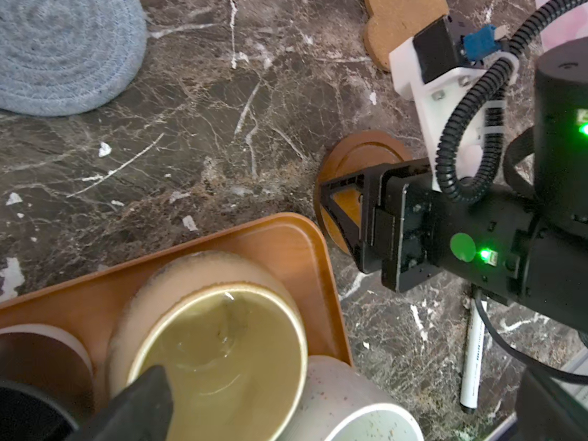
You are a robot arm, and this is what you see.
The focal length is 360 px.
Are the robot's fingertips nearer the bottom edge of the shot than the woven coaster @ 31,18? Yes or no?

Yes.

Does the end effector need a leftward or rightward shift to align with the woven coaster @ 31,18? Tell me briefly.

Left.

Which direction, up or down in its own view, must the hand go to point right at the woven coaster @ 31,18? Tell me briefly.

Up from the camera's view.

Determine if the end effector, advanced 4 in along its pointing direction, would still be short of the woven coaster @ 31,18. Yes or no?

yes

